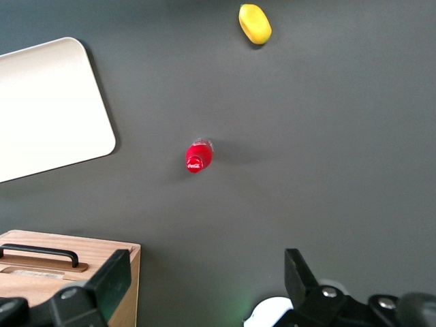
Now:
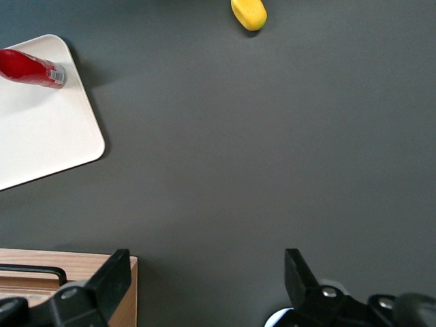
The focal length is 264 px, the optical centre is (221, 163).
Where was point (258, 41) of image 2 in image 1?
[262, 54]
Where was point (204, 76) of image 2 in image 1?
[210, 83]
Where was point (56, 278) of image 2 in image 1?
[69, 260]
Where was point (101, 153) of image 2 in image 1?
[112, 149]
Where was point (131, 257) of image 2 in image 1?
[134, 247]
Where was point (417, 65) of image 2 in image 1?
[407, 84]
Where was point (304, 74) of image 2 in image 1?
[303, 87]
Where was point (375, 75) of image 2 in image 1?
[368, 91]
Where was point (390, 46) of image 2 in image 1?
[384, 65]
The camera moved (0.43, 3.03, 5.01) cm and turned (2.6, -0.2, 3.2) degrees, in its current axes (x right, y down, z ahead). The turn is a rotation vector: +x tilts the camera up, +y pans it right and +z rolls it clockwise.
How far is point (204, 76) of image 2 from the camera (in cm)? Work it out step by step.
Same point in image 1: (210, 83)
Lens distortion: small
Corrected for the turn = (210, 83) rotated by (-2.6, 0.2, -3.2) degrees = (207, 97)
Parallax in y = 97 - 76 = 21 px
Pixels from centre = 97 - 163 = -66 px
Depth = (focal length * move down - pixels from centre * move ahead) / parallax = (264 * 3.03 - (-66) * 5.01) / 21 = (799.92 - (-330.66)) / 21 = 1130.58 / 21 = 53.8 cm
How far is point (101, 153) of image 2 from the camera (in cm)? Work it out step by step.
Same point in image 1: (112, 149)
Lens distortion: small
Corrected for the turn = (112, 149) rotated by (-2.6, 0.2, -3.2) degrees = (113, 167)
Parallax in y = 167 - 153 = 14 px
Pixels from centre = 167 - 163 = 4 px
Depth = (focal length * move down - pixels from centre * move ahead) / parallax = (264 * 3.03 - 4 * 5.01) / 14 = (799.92 - 20.04) / 14 = 779.88 / 14 = 55.7 cm
